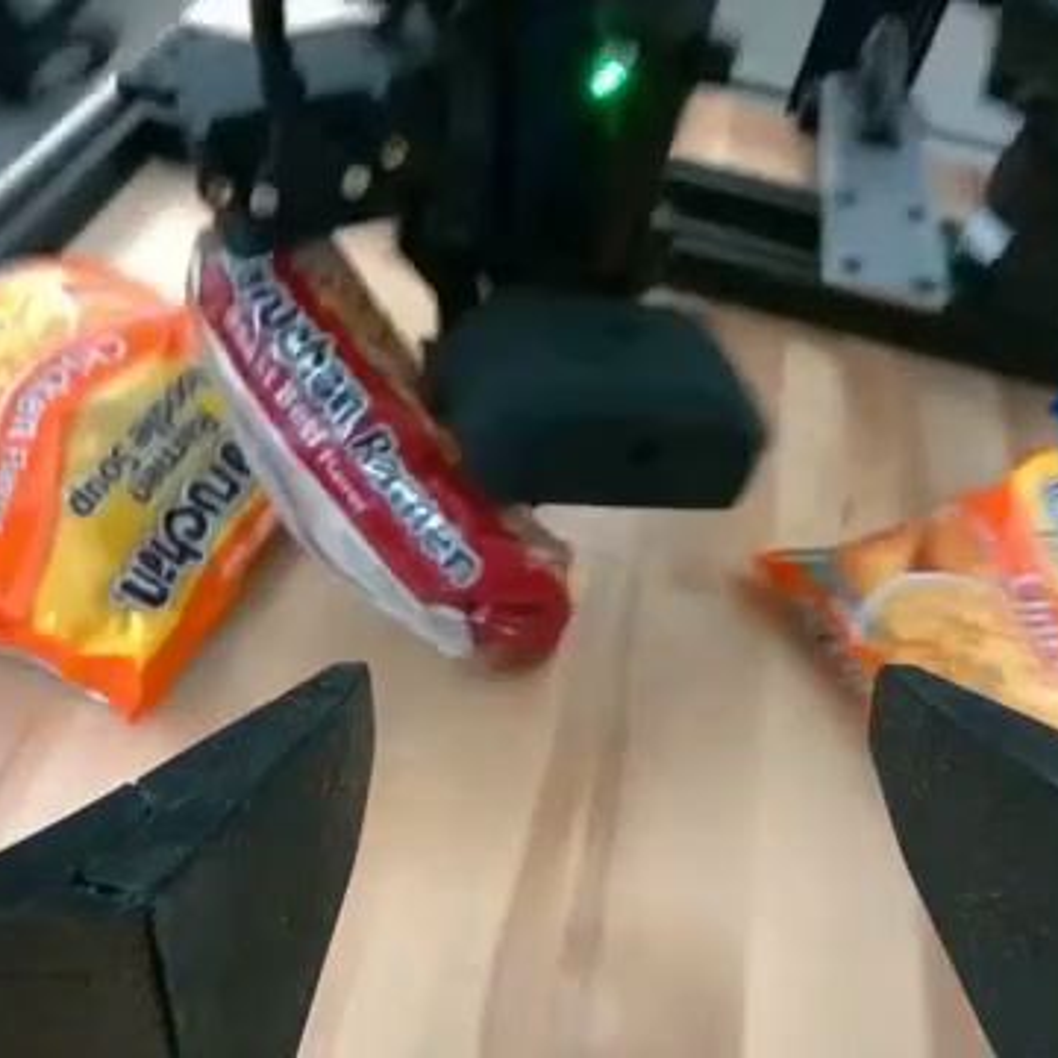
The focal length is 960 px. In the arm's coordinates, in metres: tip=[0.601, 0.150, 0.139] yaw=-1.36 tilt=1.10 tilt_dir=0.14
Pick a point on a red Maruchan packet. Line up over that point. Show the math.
Red Maruchan packet: at (377, 442)
Where the gripper would land: (499, 1040)
Offset right in the picture ≈ -0.038 m
Offset up in the picture ≈ 0.093 m
Picture right, in the arm's axes = (cos(yaw), sin(yaw)) = (cos(-1.36), sin(-1.36)) = (0.209, -0.978)
Picture up, in the arm's axes = (-sin(yaw), cos(yaw)) = (0.978, 0.209)
Move = offset right × picture right + offset up × picture up = -0.038 × (0.209, -0.978) + 0.093 × (0.978, 0.209) = (0.083, 0.057) m
Goal = tip + move = (0.601, 0.150) + (0.083, 0.057) = (0.684, 0.207) m
Distance to move = √(0.083² + 0.057²) = 0.101 m
Lined up already (within 0.02 m)? 0.101 ≥ 0.02, so no
